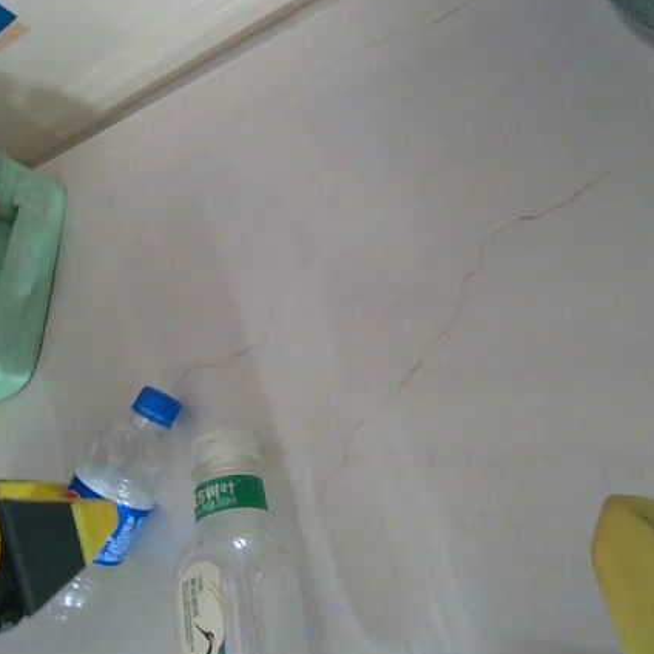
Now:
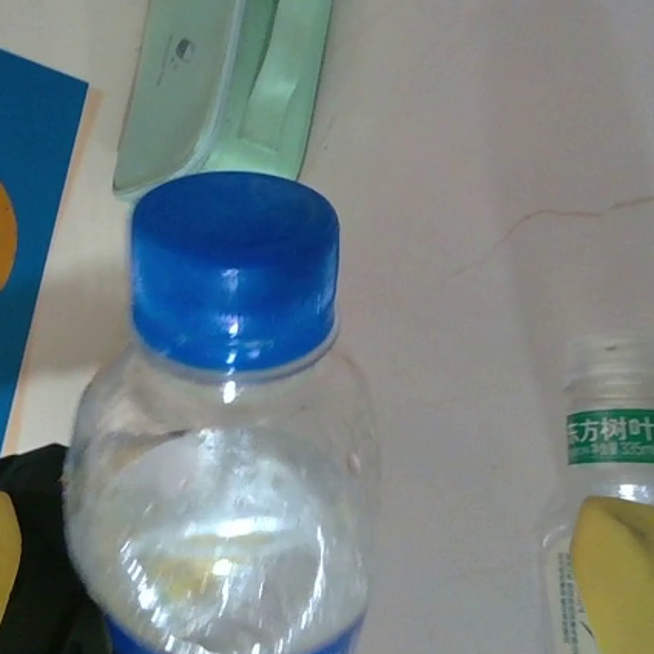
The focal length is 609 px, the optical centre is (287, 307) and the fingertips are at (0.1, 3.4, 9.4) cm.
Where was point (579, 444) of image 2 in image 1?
[197, 508]
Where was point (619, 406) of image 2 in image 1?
[216, 476]
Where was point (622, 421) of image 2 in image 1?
[216, 486]
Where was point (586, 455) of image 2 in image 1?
[201, 513]
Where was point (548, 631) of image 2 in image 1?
[180, 642]
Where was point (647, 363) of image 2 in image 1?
[233, 448]
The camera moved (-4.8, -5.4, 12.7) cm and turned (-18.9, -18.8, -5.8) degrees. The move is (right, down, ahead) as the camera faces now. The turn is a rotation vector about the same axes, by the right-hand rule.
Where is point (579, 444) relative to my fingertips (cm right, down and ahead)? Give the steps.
Match in image 1: (197, 508)
Lens distortion: small
With the camera's turn undone = (197, 508) rotated by (18.9, 18.8, 5.8) degrees = (391, 300)
Parallax in x = 391 - 579 = -188 px
Pixels from centre = 391 - 287 = 104 px
Depth = (focal length × move right - pixels from centre × move ahead) / parallax = (609 × (-4.8) - 104 × 12.7) / (-188) = (-2923.2 - 1320.8) / (-188) = -4244 / (-188) = 22.6 cm
Right of the camera ≈ 11.0 cm
Down from the camera ≈ 5.2 cm
Offset = (right, down, depth) - fingertips = (11.0, 5.2, 22.6) - (0.1, 3.4, 9.4) = (10.9, 1.8, 13.2) cm
Is that point where the fingertips would close? no
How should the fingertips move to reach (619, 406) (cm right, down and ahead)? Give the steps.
Match in image 1: (216, 476)
Lens distortion: small
With the camera's turn undone = (216, 476) rotated by (18.9, 18.8, 5.8) degrees = (412, 273)
Parallax in x = 412 - 619 = -207 px
Pixels from centre = 412 - 287 = 125 px
Depth = (focal length × move right - pixels from centre × move ahead) / parallax = (609 × (-4.8) - 125 × 12.7) / (-207) = (-2923.2 - 1587.5) / (-207) = -4510.7 / (-207) = 21.8 cm
Right of the camera = (x - centre x) × depth / focal length = (619 - 287) × 21.8 / 609 = 11.9 cm
Down from the camera = (y - centre y) × depth / focal length = (406 - 307) × 21.8 / 609 = 3.5 cm
Offset = (right, down, depth) - fingertips = (11.9, 3.5, 21.8) - (0.1, 3.4, 9.4) = (11.8, 0.1, 12.4) cm
Is that point where the fingertips would close? no
